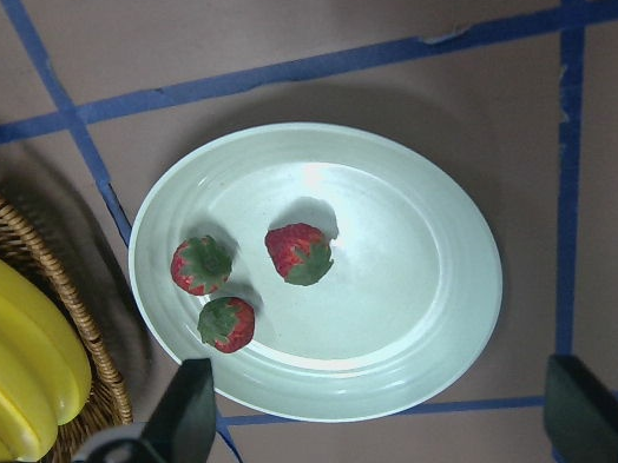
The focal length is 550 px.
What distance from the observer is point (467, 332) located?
0.306 metres

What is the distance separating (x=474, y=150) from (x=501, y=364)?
147 millimetres

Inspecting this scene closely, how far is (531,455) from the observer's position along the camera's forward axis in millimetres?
378

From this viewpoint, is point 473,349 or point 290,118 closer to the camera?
point 290,118

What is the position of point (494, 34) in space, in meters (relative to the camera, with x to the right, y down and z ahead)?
(0.083, -0.089, 0.244)

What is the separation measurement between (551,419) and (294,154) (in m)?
0.175

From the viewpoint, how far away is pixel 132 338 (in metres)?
0.381

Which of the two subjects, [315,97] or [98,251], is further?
[98,251]

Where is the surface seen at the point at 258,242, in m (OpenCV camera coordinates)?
(-0.028, 0.006, 0.316)

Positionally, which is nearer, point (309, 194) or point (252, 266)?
point (309, 194)

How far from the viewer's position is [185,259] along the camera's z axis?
1.004ft

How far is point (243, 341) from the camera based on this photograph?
32.4 centimetres

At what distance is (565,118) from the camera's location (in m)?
0.257

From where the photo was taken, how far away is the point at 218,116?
287 millimetres

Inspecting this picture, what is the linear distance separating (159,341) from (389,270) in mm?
150

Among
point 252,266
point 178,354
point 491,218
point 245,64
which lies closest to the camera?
point 245,64

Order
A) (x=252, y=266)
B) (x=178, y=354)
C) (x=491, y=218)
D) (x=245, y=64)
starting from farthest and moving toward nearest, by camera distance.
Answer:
1. (x=178, y=354)
2. (x=252, y=266)
3. (x=491, y=218)
4. (x=245, y=64)

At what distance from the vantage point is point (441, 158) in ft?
0.915

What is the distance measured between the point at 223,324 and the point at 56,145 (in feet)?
0.444

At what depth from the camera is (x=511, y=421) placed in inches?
14.34

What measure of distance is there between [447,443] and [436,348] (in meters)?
0.105

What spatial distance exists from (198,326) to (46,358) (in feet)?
0.297

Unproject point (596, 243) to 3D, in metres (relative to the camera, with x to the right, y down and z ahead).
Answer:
(0.154, 0.006, 0.288)
